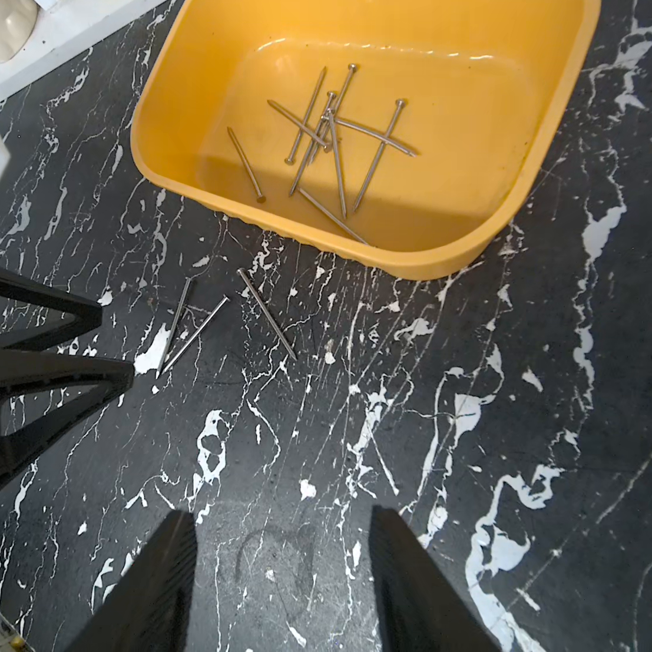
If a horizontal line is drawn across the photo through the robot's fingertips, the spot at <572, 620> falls below it.
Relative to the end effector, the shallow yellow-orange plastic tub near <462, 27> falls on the right.
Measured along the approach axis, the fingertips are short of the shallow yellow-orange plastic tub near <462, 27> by 8.6 in.
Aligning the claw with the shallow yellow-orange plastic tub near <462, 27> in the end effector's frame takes 4.2 in right and 4.7 in up.
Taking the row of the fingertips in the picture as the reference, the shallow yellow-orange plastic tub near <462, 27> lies above it.
